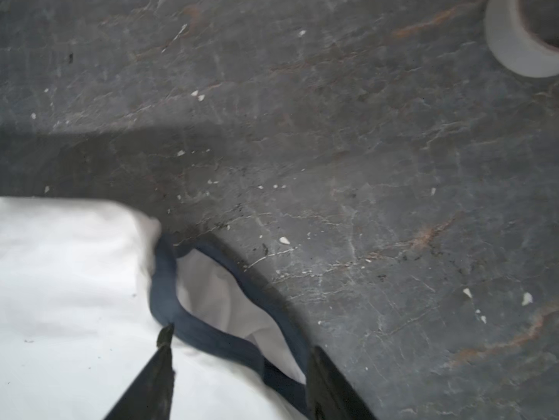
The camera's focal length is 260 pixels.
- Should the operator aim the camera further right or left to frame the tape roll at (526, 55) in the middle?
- Right
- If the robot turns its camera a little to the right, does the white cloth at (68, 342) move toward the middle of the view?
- No
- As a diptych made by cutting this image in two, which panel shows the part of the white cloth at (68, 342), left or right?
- Left
